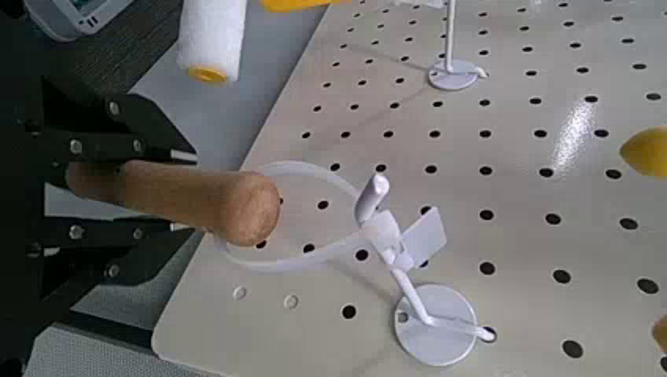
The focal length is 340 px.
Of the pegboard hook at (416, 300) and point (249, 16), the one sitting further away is point (249, 16).
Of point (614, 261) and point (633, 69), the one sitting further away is point (633, 69).
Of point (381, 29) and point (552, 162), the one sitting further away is point (381, 29).
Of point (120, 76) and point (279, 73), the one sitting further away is point (120, 76).
